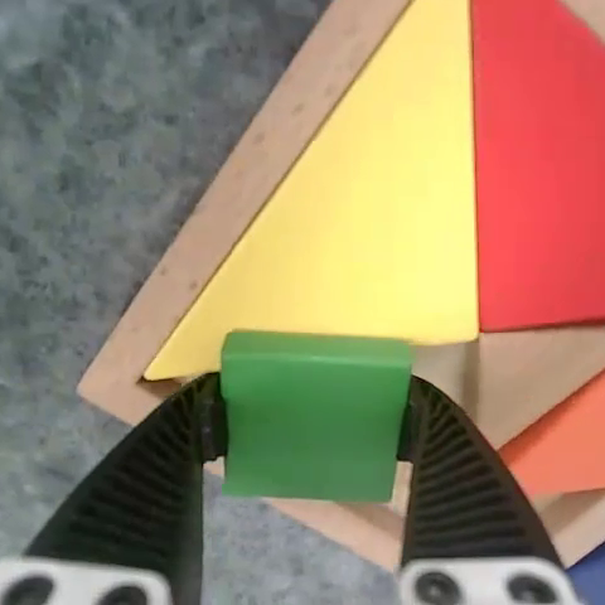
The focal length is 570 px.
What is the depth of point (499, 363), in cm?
11.5
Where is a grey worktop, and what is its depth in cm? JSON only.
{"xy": [10, 151], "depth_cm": 10.6}
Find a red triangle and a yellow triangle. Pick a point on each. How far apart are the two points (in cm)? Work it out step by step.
Red triangle: at (566, 164), depth ≈ 9.9 cm
Yellow triangle: at (349, 227), depth ≈ 10.3 cm
Difference in the image plane ≈ 3.9 cm
Depth difference = 10.3 − 9.9 = 0.4 cm
Straight-line distance = √(difference in the image plane² + depth difference²) = √(3.9² + 0.4²) = 3.9 cm
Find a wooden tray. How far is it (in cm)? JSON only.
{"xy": [189, 280], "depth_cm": 10.8}
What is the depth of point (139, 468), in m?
0.091
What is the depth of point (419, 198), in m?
0.101
